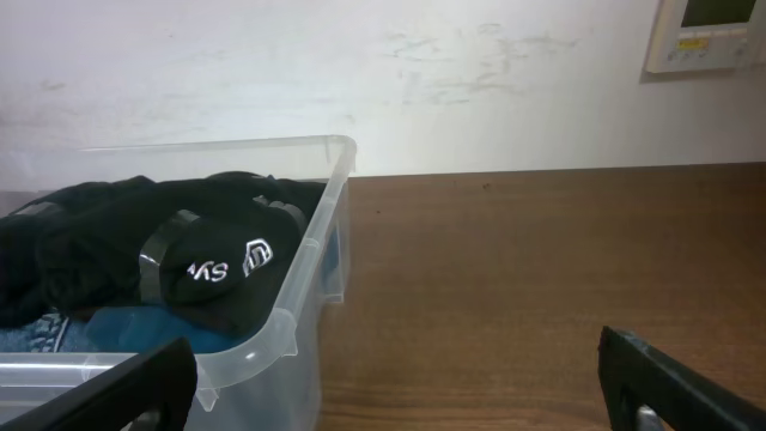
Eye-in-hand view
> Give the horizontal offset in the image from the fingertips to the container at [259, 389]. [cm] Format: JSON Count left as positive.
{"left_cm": 6.3}
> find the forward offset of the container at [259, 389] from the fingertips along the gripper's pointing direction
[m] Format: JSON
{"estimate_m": 0.072}
